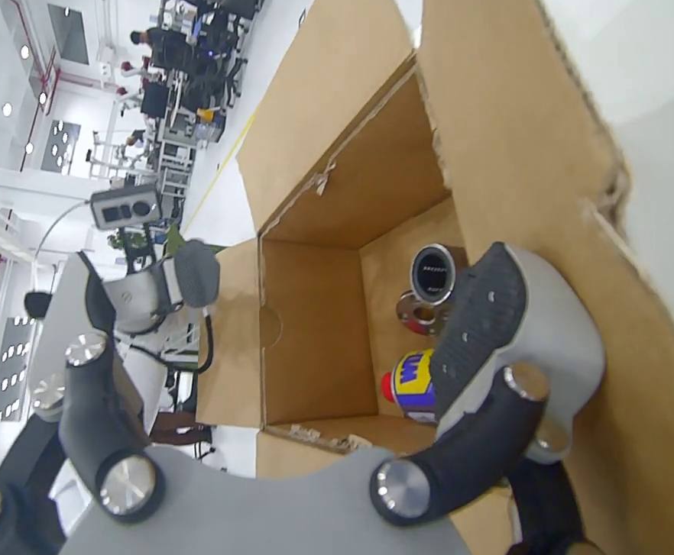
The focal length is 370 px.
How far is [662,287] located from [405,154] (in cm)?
19.5

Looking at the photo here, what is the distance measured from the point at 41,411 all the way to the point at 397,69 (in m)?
0.249

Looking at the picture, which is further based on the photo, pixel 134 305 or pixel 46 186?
pixel 46 186

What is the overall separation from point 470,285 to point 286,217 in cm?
35.0

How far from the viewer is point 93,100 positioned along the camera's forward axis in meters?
5.426

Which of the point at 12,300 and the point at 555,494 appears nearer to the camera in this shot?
the point at 555,494

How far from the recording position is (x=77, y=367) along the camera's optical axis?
0.073 metres

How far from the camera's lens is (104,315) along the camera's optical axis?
0.092 metres

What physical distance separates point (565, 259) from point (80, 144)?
23.431 ft

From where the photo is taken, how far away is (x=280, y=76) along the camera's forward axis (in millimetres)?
355

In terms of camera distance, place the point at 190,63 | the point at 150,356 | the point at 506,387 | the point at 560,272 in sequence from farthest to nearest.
1. the point at 190,63
2. the point at 150,356
3. the point at 560,272
4. the point at 506,387

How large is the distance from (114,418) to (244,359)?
0.411 m

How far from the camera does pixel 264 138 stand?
415mm

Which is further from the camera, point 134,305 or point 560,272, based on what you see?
point 134,305

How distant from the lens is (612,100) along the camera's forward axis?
10.69 inches

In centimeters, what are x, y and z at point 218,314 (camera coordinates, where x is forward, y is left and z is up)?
(50.5, 16.8, -5.4)

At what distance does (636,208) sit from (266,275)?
1.211 ft

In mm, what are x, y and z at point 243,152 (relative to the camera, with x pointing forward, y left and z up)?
(484, 132, 173)

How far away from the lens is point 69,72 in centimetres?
528.7

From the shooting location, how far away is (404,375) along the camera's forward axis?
0.358 meters

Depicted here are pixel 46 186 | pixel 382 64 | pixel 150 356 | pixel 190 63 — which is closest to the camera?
pixel 382 64

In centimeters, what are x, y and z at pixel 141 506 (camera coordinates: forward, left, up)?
(5.5, 3.0, -3.6)

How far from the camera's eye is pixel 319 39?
0.289 metres
